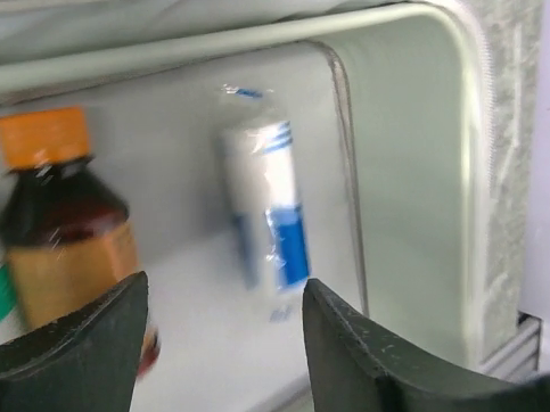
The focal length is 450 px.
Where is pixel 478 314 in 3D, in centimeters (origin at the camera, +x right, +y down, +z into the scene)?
(10.8, 5.8, 24.0)

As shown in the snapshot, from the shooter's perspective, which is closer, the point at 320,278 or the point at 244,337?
the point at 244,337

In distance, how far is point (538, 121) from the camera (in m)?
0.45

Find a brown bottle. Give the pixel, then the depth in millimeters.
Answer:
(62, 240), 137 millimeters

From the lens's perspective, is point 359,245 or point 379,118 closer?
point 379,118

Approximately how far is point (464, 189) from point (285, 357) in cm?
13.7

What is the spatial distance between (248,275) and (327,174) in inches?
3.10

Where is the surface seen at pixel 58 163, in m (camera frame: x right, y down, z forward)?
(-0.070, -0.014, 0.140)

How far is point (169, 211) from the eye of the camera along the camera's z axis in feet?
0.68

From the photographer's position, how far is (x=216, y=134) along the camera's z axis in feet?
0.72

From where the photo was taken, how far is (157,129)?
20.0 centimetres

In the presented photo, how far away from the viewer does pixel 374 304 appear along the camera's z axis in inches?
11.67

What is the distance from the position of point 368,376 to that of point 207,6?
94mm

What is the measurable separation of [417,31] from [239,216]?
0.11 meters

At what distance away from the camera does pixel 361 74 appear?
9.65 inches

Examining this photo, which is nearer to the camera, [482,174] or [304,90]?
[482,174]

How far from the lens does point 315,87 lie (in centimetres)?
25.5

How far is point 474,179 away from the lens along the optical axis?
8.55 inches
